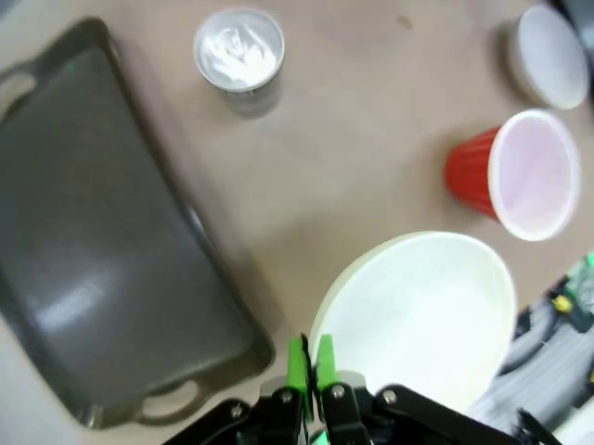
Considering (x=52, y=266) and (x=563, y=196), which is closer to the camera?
(x=563, y=196)

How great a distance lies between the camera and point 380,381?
0.154 meters

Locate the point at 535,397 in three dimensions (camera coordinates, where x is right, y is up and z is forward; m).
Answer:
(0.528, -0.361, 0.520)

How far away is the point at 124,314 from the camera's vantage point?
30.3 centimetres

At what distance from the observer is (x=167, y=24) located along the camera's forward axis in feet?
0.835

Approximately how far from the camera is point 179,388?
32.9 cm

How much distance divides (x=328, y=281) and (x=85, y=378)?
0.987 feet

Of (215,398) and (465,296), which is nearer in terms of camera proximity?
(465,296)

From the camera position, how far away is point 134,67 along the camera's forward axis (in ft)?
0.848

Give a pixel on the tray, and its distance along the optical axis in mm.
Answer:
[94,241], 285 mm

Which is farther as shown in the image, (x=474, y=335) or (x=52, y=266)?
(x=52, y=266)

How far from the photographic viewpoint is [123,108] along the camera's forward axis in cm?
26.4

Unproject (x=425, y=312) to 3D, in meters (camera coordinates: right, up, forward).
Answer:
(0.066, -0.041, 0.152)

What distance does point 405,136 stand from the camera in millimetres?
312

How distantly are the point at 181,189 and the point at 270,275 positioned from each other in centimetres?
11.6

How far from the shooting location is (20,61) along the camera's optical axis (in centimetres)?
23.0

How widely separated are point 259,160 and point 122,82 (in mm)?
146

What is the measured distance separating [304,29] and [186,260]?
0.243m
